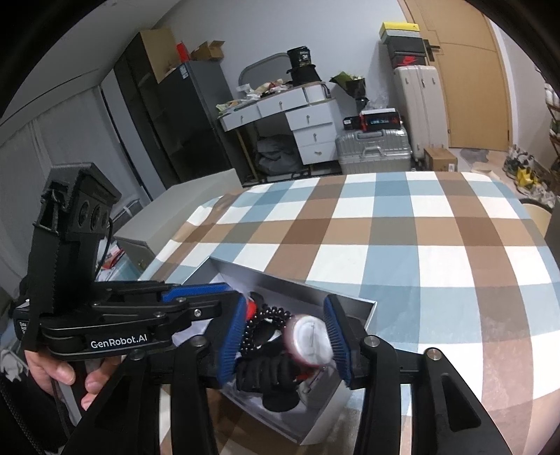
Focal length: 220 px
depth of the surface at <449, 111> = 120.5 cm
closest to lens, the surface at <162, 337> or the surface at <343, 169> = the surface at <162, 337>
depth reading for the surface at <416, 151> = 118.7 cm
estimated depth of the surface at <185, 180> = 231.2 cm
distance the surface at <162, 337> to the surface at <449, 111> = 221.7 cm
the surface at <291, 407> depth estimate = 13.3 cm
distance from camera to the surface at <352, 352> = 7.2 cm
